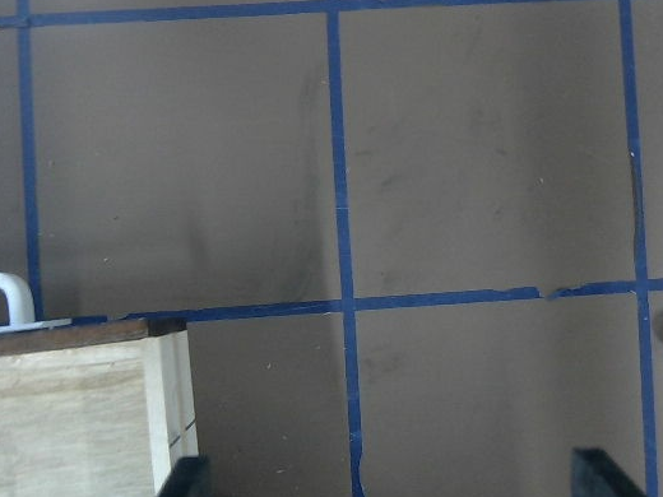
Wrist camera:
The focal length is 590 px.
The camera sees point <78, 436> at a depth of 14 inches.
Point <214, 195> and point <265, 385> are 6 inches apart.
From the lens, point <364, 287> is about 19 inches away.
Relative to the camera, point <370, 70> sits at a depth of 19 inches.
